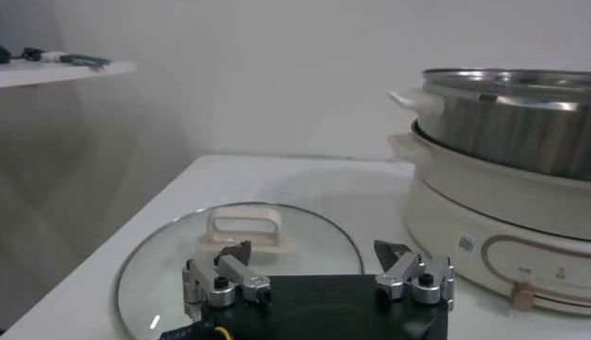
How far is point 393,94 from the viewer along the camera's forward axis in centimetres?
39.3

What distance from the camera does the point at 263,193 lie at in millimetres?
570

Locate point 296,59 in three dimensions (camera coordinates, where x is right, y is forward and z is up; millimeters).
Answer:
(2, 678, 239)

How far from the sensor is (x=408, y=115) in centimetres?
69.5

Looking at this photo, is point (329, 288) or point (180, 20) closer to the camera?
point (329, 288)

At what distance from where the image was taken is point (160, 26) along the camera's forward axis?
0.685 metres

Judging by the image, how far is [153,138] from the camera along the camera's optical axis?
78.3cm

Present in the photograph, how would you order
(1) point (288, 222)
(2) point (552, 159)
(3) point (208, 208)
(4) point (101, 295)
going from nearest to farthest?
(2) point (552, 159) < (4) point (101, 295) < (1) point (288, 222) < (3) point (208, 208)

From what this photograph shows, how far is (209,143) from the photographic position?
2.527 feet

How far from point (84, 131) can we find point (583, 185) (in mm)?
961

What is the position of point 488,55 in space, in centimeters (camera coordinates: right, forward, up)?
(39.4, 63.3, 23.3)

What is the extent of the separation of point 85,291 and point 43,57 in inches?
17.86

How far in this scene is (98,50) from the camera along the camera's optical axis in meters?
0.719

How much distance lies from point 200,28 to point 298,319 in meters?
0.692

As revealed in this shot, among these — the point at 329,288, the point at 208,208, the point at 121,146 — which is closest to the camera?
the point at 329,288

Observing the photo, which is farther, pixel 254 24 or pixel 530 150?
pixel 254 24

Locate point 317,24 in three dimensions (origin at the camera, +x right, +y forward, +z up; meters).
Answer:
(0.045, 0.648, 0.301)

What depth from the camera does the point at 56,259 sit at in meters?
0.969

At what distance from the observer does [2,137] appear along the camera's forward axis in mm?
827

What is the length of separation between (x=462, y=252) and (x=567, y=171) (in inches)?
4.99

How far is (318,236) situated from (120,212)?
692mm

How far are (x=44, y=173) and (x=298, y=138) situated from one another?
0.719 metres

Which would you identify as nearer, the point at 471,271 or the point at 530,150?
the point at 530,150
